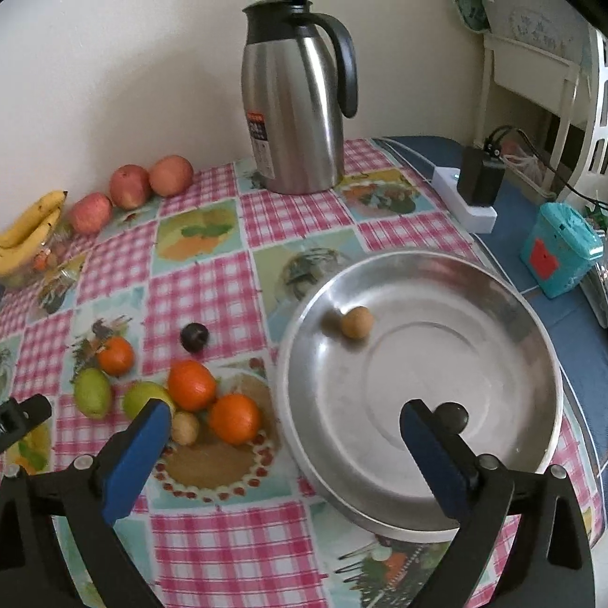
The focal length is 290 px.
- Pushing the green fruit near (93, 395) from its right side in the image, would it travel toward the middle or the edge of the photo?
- The edge
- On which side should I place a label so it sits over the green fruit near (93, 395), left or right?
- Left
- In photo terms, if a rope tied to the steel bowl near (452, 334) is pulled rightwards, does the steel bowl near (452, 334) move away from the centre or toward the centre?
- Away from the centre
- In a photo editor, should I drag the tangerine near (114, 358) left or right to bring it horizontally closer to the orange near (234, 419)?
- Right
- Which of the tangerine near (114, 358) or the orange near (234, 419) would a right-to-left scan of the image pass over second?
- The tangerine
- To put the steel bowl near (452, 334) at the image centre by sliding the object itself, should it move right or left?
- Left
